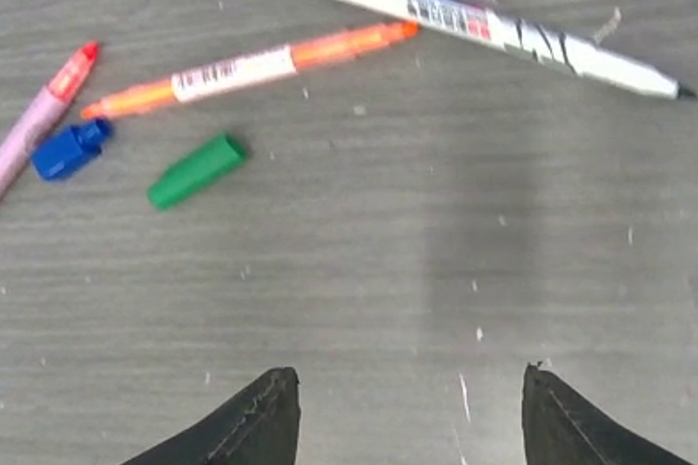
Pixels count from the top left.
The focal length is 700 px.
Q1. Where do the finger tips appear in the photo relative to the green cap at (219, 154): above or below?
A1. Below.

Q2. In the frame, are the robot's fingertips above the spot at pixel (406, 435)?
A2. Yes.

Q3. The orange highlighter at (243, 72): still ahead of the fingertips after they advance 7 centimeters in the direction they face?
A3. Yes.

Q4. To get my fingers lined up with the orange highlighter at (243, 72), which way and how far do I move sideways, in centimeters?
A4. Left by 6 centimeters.

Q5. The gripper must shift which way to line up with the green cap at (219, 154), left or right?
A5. Left.

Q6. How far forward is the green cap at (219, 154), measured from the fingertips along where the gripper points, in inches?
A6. 5 inches.

